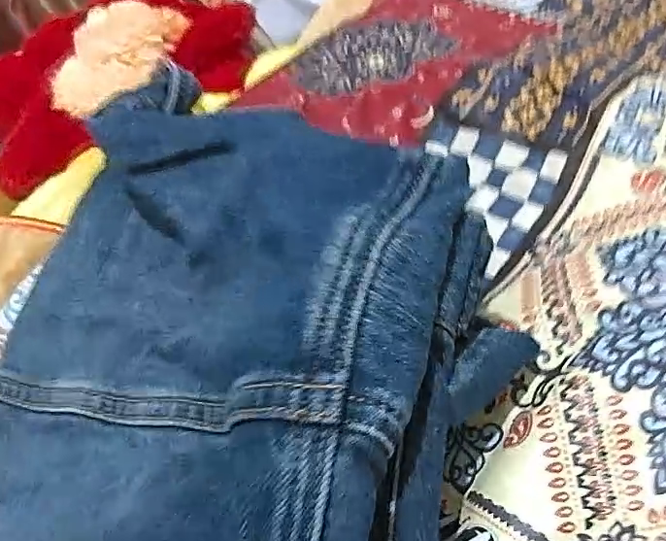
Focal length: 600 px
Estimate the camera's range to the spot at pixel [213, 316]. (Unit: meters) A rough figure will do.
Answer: 0.18 meters.
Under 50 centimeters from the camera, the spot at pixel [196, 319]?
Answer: Yes.
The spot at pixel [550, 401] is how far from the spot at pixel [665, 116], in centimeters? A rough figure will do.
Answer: 16 centimeters.
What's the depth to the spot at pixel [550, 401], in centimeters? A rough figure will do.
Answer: 18 centimeters.
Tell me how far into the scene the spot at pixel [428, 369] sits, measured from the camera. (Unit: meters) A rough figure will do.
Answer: 0.16 meters.
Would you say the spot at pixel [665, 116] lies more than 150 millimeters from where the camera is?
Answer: Yes.
